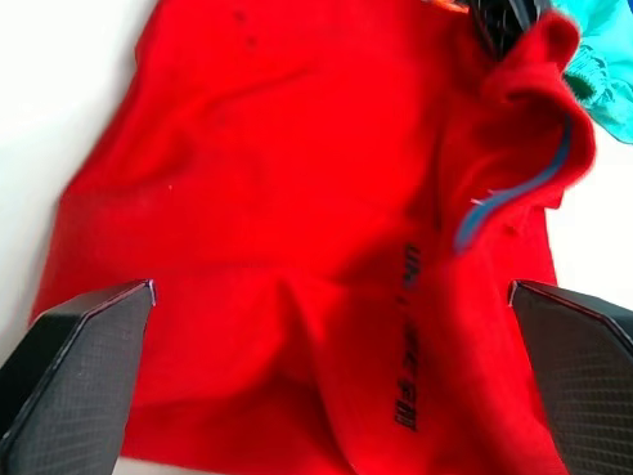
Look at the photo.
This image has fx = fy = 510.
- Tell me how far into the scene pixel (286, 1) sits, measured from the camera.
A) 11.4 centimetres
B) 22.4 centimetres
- B)
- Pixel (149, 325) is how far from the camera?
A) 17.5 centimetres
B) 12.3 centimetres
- B)
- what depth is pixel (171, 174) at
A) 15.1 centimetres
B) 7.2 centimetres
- A)
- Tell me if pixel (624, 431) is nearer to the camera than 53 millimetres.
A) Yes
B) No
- B)
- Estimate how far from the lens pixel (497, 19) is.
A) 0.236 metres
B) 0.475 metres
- A)
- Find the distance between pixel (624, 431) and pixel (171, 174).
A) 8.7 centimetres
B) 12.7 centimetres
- B)
